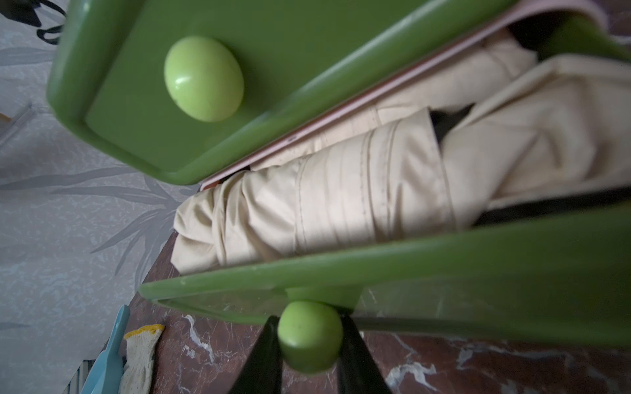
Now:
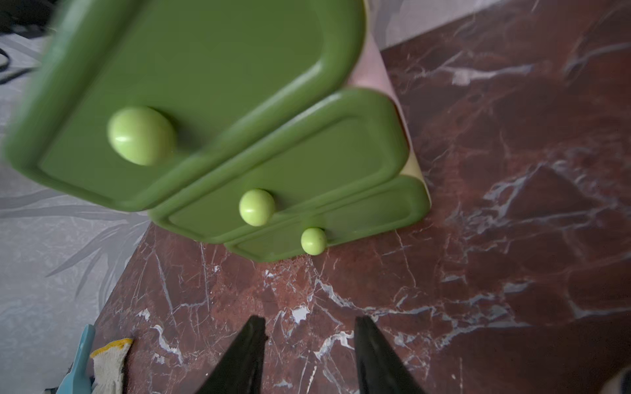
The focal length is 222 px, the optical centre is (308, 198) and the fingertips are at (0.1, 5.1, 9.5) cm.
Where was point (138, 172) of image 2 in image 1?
[190, 137]
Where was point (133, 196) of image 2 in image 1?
[181, 167]
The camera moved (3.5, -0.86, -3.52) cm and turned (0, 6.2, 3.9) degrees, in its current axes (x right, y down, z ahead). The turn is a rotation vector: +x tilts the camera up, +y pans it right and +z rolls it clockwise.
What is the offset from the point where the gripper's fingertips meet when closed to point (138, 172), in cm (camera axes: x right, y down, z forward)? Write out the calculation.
Match in image 1: (190, 137)
Lens distortion: small
Corrected for the turn = (190, 137) rotated by (0, -6.2, -3.9) degrees = (153, 142)
Disparity in y = 142 - 172 = -30 px
Pixels from centre = 142 - 198 = -56 px
Depth = (focal length × move down - pixels from centre × move ahead) / disparity = (222 × (-0.86) - (-56) × (-3.52)) / (-30) = (-190.92 - 197.12) / (-30) = -388.04 / (-30) = 12.9 cm
Right of the camera = (x - centre x) × depth / focal length = (138 - 308) × 12.9 / 222 = -9.9 cm
Down from the camera = (y - centre y) × depth / focal length = (172 - 198) × 12.9 / 222 = -1.5 cm
From the fingertips = (right, down, depth) - fingertips = (-9.9, -1.5, 12.9) - (0.1, 5.1, 9.5) = (-10.0, -6.6, 3.4) cm
Between the fingers? no
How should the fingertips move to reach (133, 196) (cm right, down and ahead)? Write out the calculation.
Match in image 1: (181, 167)
Lens distortion: small, but non-square pixels can throw off triangulation
Depth ≈ 15.8 cm
Right of the camera = (x - centre x) × depth / focal length = (133 - 308) × 15.8 / 222 = -12.5 cm
Down from the camera = (y - centre y) × depth / focal length = (196 - 198) × 15.8 / 222 = -0.1 cm
From the fingertips = (right, down, depth) - fingertips = (-12.5, -0.1, 15.8) - (0.1, 5.1, 9.5) = (-12.6, -5.2, 6.3) cm
Between the fingers? no
